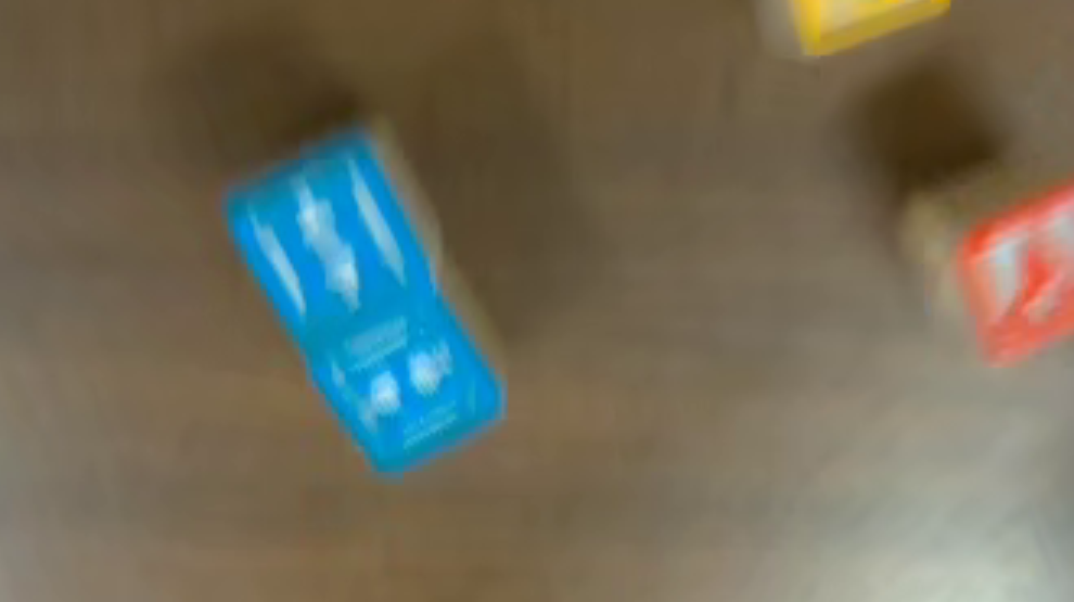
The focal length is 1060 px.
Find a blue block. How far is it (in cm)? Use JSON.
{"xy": [340, 258], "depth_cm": 19.1}
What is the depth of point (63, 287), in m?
0.221
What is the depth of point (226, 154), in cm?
21.4
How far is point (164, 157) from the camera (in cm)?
21.4
